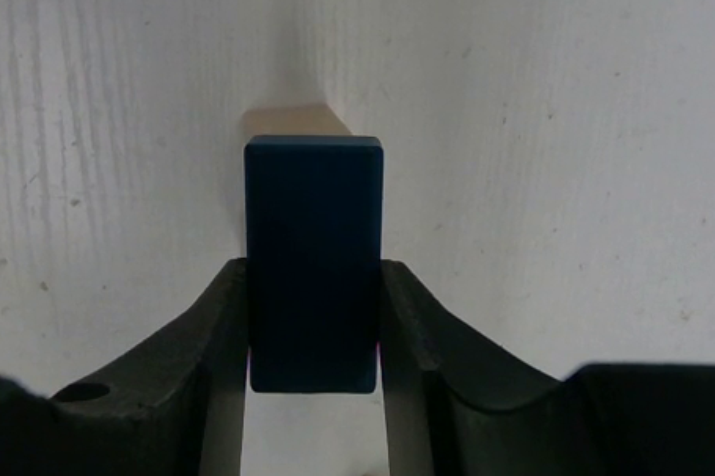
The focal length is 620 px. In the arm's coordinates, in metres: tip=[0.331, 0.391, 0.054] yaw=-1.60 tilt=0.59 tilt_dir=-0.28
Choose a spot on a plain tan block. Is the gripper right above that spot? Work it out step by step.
Plain tan block: pixel (299, 120)
Spot straight below the gripper: (319, 258)
Gap right in the picture ≈ 0.002 m
Gap up in the picture ≈ 0.022 m
Picture right, in the arm's axes = (cos(yaw), sin(yaw)) = (cos(-1.60), sin(-1.60)) = (-0.029, -1.000)
Picture up, in the arm's axes = (-sin(yaw), cos(yaw)) = (1.000, -0.029)
Move = gap right × picture right + gap up × picture up = 0.002 × (-0.029, -1.000) + 0.022 × (1.000, -0.029) = (0.022, -0.003) m
New position = tip + move = (0.331, 0.391) + (0.022, -0.003) = (0.353, 0.388) m
Distance to move = √(0.022² + (-0.003)²) = 0.022 m
Lined up (within 0.02 m)? 0.022 ≥ 0.02, so no
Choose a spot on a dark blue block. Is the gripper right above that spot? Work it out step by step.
Dark blue block: pixel (313, 222)
Spot straight below the gripper: (319, 258)
Gap right in the picture ≈ -0.003 m
Gap up in the picture ≈ 0.014 m
Picture right, in the arm's axes = (cos(yaw), sin(yaw)) = (cos(-1.60), sin(-1.60)) = (-0.029, -1.000)
Picture up, in the arm's axes = (-sin(yaw), cos(yaw)) = (1.000, -0.029)
Move = gap right × picture right + gap up × picture up = -0.003 × (-0.029, -1.000) + 0.014 × (1.000, -0.029) = (0.014, 0.003) m
New position = tip + move = (0.331, 0.391) + (0.014, 0.003) = (0.345, 0.394) m
Distance to move = √(0.014² + 0.003²) = 0.014 m
Lined up (within 0.02 m)? 0.014 < 0.02, so yes
